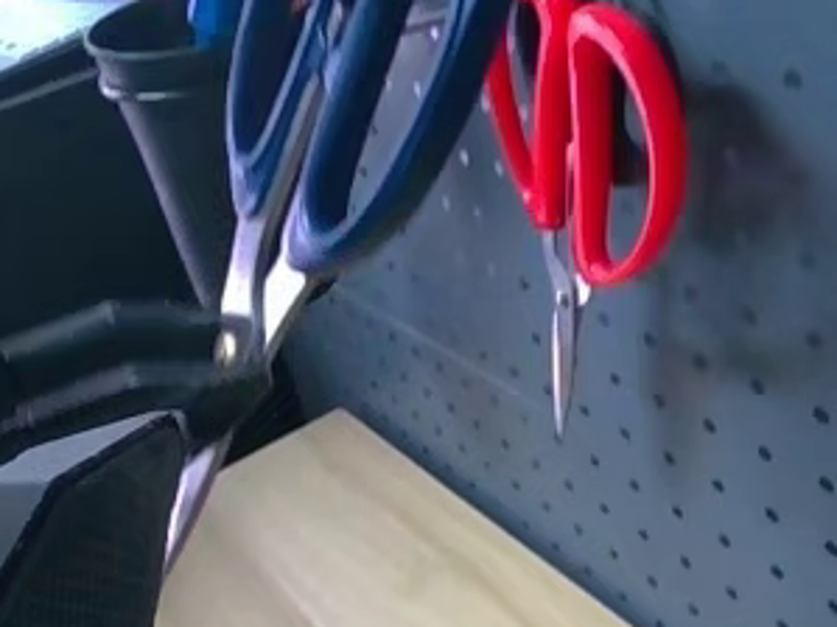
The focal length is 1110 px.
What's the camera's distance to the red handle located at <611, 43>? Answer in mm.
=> 254
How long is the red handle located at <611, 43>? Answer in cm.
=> 6.5
